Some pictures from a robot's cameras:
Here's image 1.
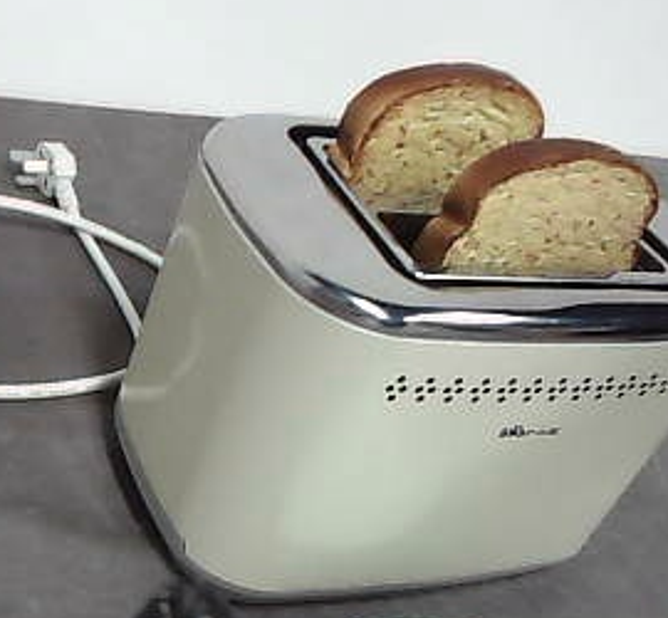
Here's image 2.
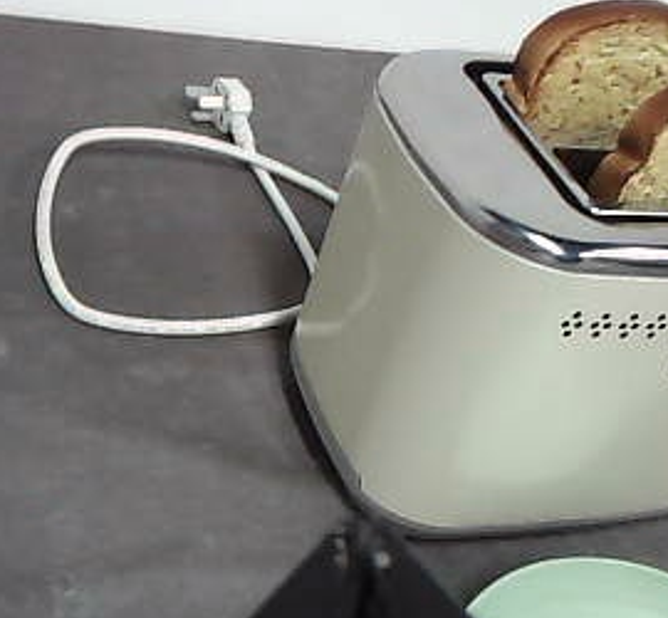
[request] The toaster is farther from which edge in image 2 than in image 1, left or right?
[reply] left
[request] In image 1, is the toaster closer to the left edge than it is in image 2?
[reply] yes
